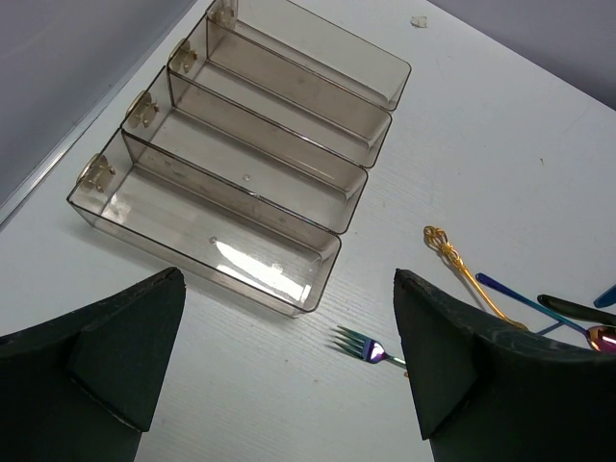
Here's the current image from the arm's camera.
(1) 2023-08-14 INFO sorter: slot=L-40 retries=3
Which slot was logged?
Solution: L-40
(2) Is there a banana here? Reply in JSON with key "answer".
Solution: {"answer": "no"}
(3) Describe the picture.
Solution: A gripper's two dark fingers hover over a white surface with a row of clear smoky bins and some colourful metallic utensils.
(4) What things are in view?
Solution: clear bins, a fork, other utensils, gripper fingers
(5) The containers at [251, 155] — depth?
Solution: approx. 16.7 inches
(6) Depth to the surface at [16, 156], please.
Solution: approx. 14.9 inches
